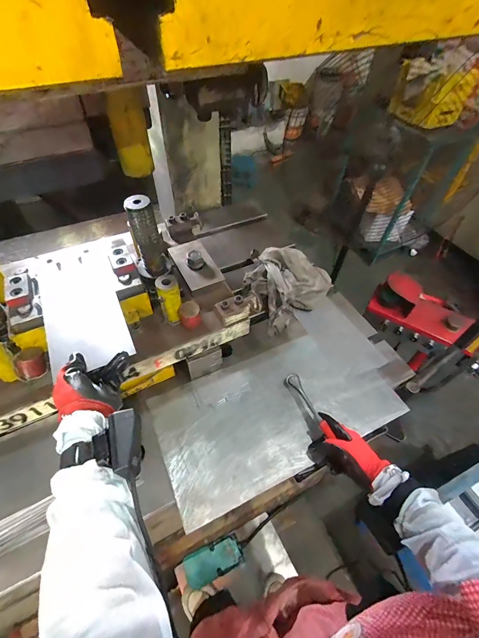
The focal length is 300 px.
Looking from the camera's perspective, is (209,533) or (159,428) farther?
(209,533)

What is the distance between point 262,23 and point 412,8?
0.372ft

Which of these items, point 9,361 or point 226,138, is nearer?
point 9,361

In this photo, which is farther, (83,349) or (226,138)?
(226,138)

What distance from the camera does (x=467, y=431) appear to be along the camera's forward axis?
4.917ft

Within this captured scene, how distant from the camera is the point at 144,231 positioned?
54.9 centimetres

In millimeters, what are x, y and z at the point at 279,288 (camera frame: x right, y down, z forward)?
(106, -80, 803)

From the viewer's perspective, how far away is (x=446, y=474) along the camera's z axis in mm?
1644

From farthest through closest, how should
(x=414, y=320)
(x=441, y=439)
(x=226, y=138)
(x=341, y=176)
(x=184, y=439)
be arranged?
(x=341, y=176)
(x=226, y=138)
(x=441, y=439)
(x=414, y=320)
(x=184, y=439)

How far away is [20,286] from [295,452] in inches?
23.46

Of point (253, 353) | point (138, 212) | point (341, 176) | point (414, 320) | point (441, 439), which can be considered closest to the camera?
point (138, 212)

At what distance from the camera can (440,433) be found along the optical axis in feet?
5.143

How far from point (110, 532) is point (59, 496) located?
0.228ft

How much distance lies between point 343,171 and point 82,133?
2562 mm

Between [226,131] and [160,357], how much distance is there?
1.769 meters

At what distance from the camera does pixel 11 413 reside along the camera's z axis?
0.506 metres

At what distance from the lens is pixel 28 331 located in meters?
0.518

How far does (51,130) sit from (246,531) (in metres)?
1.361

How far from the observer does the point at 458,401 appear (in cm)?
144.0

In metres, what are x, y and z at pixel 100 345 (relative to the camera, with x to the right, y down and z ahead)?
(-0.220, 0.042, 0.482)

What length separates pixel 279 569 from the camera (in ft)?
3.662

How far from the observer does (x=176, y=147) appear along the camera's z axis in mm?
909

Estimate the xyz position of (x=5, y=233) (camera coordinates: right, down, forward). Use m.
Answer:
(-1.287, -0.471, 1.667)
